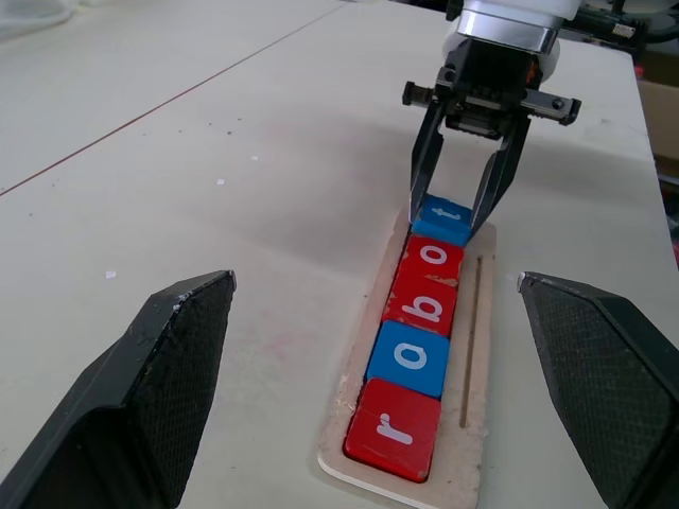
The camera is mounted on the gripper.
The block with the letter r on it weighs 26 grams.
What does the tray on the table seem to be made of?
Light-coloured wood
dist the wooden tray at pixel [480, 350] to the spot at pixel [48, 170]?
269 mm
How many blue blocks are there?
There are two blue blocks.
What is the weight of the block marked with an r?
26 grams
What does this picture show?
A robot gripper is at the far end of a narrow tray holding a row of red and blue lettered blocks on a white table, with another gripper's dark fingers in the foreground.
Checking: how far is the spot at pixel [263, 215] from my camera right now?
252 mm
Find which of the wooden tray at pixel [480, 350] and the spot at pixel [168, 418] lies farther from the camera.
The wooden tray at pixel [480, 350]
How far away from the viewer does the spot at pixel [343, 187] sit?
279 mm
